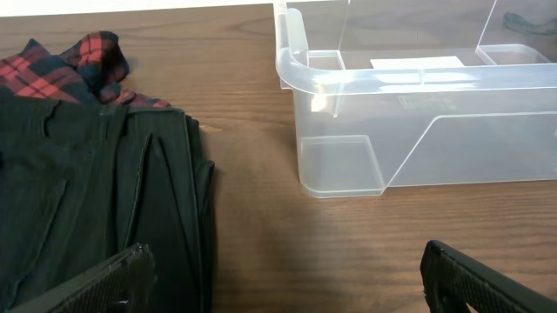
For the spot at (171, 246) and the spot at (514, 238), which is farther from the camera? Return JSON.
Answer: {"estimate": "spot at (514, 238)"}
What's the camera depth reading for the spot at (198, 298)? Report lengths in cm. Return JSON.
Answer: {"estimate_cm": 18.5}
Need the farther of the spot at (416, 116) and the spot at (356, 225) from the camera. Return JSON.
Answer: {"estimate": "spot at (356, 225)"}
